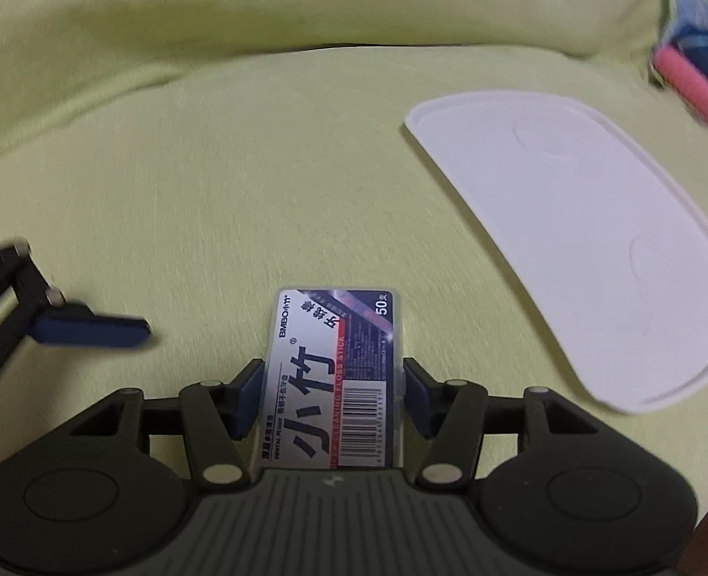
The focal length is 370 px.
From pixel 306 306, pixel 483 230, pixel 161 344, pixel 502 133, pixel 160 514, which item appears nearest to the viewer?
pixel 160 514

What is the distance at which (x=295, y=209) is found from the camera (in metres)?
0.251

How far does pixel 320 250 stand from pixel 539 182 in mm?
187

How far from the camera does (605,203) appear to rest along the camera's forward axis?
0.261 metres

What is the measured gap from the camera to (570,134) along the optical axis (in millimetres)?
318

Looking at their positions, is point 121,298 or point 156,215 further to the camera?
point 156,215

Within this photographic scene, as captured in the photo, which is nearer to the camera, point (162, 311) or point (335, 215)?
point (162, 311)

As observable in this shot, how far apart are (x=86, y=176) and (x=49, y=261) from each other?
0.335 feet

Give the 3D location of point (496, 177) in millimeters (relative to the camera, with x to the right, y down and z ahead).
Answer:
(113, -85, 271)

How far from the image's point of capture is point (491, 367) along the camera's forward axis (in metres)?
0.181

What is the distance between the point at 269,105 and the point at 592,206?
0.308 meters

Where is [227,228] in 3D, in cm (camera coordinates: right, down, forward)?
(-8.6, -4.0, 24.3)

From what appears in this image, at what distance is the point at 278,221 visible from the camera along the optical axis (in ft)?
0.806

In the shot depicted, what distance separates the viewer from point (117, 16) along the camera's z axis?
275mm

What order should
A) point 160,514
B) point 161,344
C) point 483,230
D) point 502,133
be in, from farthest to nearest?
1. point 502,133
2. point 483,230
3. point 161,344
4. point 160,514

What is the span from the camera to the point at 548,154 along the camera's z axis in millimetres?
294

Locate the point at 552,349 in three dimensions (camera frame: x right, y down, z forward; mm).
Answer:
(112, 35, 190)

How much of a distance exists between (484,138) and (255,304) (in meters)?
0.243

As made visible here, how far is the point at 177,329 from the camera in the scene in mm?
197

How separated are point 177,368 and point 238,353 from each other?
0.036m

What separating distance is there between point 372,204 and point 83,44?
389mm

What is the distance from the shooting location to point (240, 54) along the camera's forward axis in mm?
399

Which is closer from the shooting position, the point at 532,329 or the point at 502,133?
the point at 532,329
